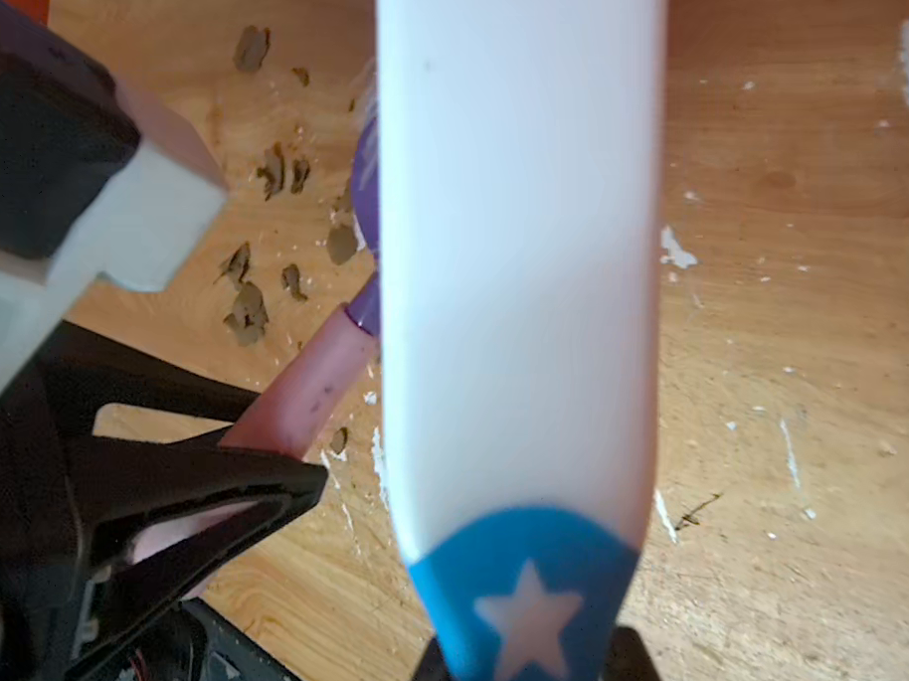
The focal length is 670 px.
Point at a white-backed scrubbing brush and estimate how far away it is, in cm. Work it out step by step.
Location: (522, 119)
Edges: (383, 316), (658, 318)
Size in the image = sqrt((658 - 383)**2 + (318 - 316)**2) = 275 px
Actual size ~ 2.7 cm
Distance from the camera = focal length * actual size / size in the image = 670 * 2.7 / 275 = 6.6 cm
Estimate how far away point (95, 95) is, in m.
0.12
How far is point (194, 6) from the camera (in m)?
0.46
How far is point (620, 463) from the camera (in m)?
0.07
